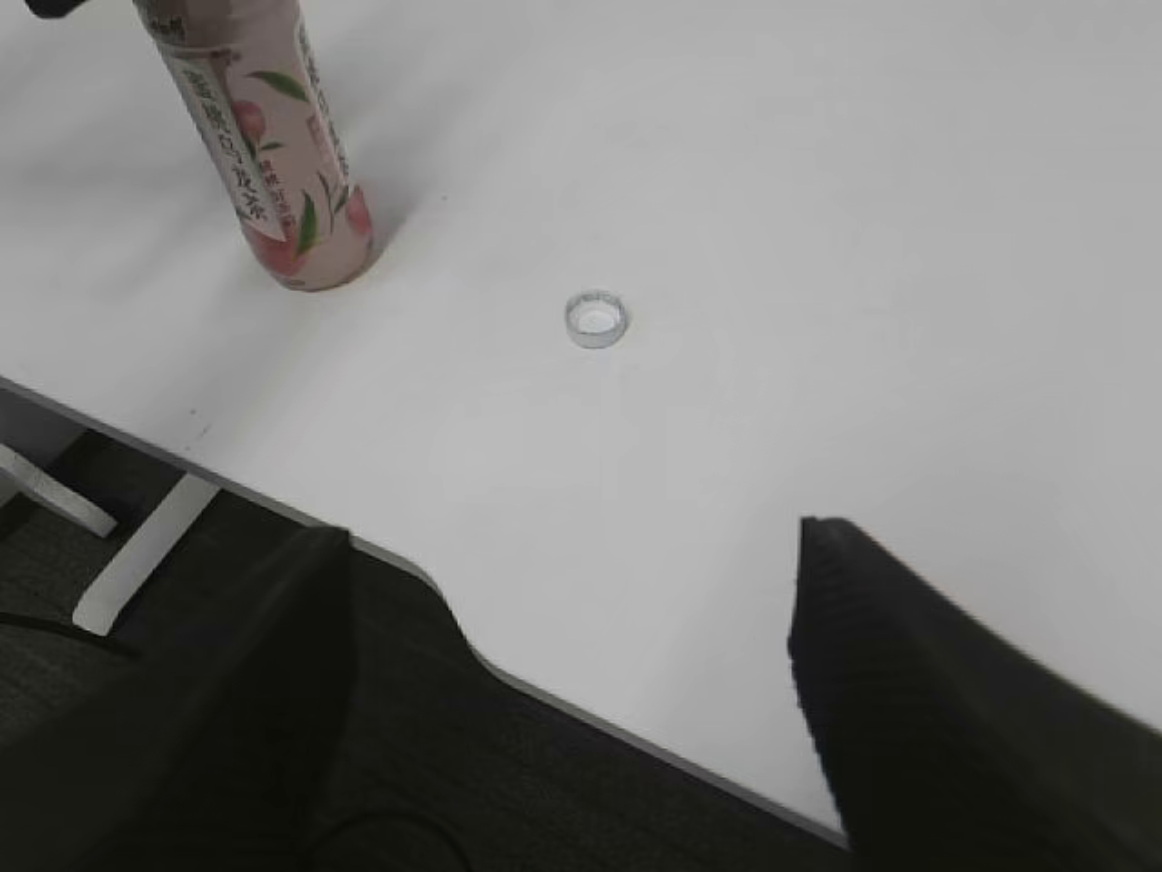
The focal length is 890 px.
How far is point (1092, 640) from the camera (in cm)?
33.8
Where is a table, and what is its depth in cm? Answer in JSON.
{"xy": [872, 275], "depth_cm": 44.8}
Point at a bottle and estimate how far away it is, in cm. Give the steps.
Position in the image: (273, 155)
Opposite edges: (209, 156), (326, 100)
Span in the image = sqrt((326 - 209)^2 + (156 - 100)^2) = 130 px
Actual span: about 5.7 cm
Depth = focal length * actual span / span in the image = 890 * 5.7 / 130 = 39.0 cm
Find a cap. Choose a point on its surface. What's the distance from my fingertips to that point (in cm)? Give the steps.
Where the fingertips would meet: at (577, 589), depth: about 12.1 cm
Cap: at (596, 320), depth: about 44.2 cm
Ahead = object depth - fingertip depth = 44.2 - 12.1 = 32.1 cm
Right of the fingertips: about 0.6 cm
Down from the fingertips: about -6.6 cm
Straight-line distance = sqrt(ahead^2 + right^2 + down^2) = sqrt(32.1^2 + 0.6^2 + (-6.6)^2) = 32.8 cm
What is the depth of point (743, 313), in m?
0.440
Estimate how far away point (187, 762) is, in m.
0.073
